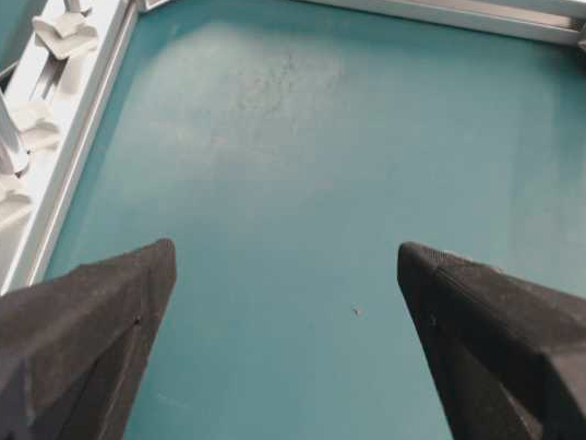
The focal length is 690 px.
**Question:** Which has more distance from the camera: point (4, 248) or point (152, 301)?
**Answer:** point (4, 248)

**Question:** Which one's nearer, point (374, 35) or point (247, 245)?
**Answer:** point (247, 245)

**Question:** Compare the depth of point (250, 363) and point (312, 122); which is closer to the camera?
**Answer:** point (250, 363)

